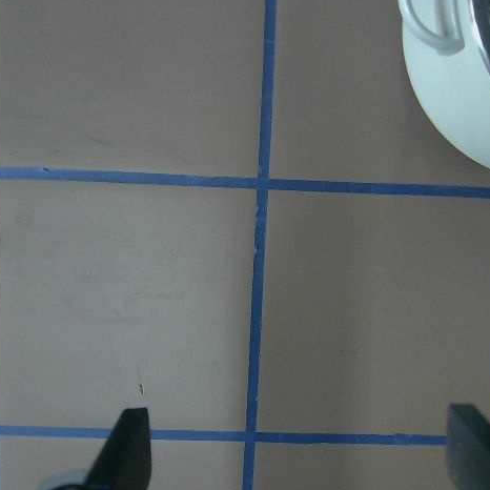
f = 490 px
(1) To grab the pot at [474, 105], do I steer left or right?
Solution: Right, I think.
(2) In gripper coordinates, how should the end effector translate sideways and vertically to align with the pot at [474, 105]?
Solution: It's 13.7 cm right and 13.2 cm up in the gripper's frame.
